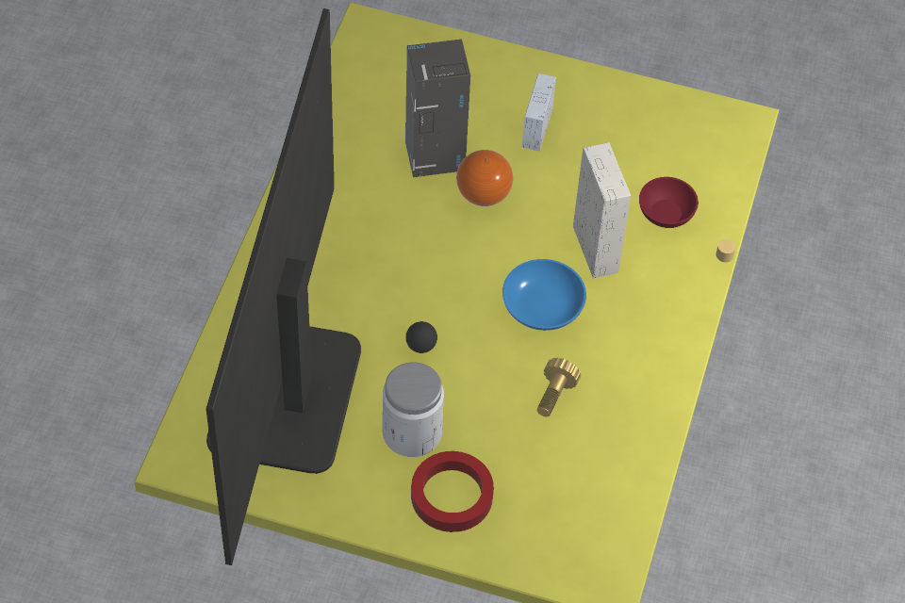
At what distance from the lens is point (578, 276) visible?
2.922 m

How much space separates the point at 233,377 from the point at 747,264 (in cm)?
168.8

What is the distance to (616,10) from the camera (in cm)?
422.4

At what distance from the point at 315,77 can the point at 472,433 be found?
527 millimetres

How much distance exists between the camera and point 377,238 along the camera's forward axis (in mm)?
2986

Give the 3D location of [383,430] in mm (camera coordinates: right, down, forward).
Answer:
(-90, 168, 2783)

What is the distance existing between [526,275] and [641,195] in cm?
20.9

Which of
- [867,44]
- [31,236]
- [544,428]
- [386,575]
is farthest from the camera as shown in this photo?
[867,44]

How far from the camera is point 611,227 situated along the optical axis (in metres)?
2.866

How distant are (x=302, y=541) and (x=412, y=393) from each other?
0.904 meters

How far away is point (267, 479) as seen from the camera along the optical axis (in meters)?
2.764

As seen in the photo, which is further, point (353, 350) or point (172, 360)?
point (172, 360)

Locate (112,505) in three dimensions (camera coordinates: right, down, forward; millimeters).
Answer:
(-568, 341, 3566)

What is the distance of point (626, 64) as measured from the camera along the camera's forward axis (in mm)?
4146

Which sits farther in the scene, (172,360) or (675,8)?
(675,8)

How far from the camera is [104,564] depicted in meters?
3.503

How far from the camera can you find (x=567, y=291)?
2935mm
